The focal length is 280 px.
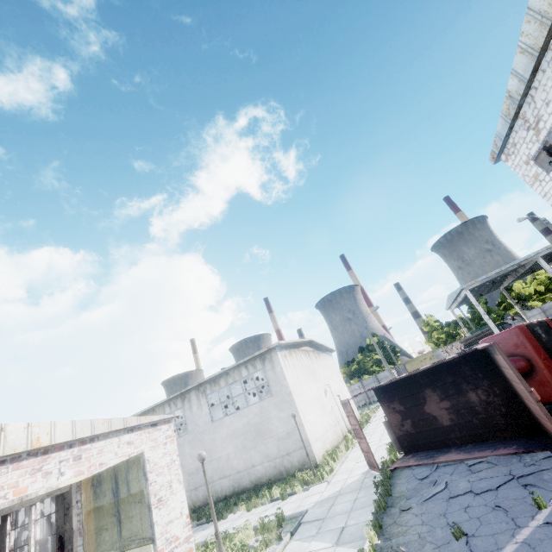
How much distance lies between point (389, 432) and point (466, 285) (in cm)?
2165

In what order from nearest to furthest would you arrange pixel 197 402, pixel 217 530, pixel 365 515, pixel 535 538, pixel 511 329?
pixel 535 538 < pixel 217 530 < pixel 365 515 < pixel 511 329 < pixel 197 402

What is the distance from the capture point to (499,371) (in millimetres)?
9703

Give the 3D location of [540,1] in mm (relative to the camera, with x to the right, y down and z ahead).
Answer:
(8456, -8787, 8828)

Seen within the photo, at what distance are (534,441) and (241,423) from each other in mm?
16560

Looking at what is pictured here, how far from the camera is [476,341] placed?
29.8 m

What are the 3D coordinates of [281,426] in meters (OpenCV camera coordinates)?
(0.38, 10.22, 18.75)

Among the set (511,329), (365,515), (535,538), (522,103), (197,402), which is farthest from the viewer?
(197,402)

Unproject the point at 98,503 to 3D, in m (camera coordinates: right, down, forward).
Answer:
(-4.54, 5.82, 7.07)

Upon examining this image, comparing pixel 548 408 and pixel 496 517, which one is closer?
pixel 496 517

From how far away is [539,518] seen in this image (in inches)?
218

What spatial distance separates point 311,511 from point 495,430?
738cm

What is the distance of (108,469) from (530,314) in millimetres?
61784

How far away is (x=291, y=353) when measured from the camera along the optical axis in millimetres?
22875

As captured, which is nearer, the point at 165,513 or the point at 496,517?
the point at 496,517

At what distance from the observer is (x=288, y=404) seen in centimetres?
1894

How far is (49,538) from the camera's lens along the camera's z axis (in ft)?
81.7

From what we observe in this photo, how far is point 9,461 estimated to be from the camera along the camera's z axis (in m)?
6.63

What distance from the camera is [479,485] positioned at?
7.59 metres

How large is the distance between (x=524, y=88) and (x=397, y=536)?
16.1 m

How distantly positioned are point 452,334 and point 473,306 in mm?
6594

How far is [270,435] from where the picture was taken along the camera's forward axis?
18.9 meters

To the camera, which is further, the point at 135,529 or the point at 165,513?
the point at 165,513
